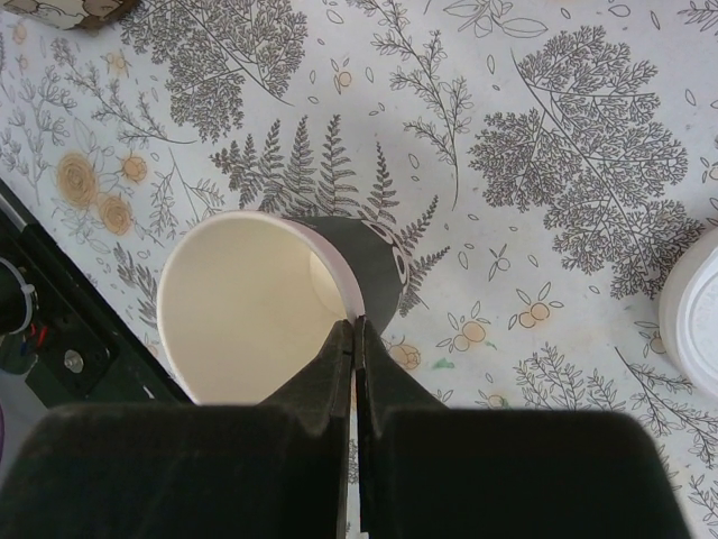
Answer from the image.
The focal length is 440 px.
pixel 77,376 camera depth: 35.9 cm
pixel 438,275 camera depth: 24.6 cm
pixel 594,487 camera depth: 3.0 cm
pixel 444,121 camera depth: 22.7 cm
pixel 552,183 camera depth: 21.7 cm
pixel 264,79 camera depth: 25.5 cm
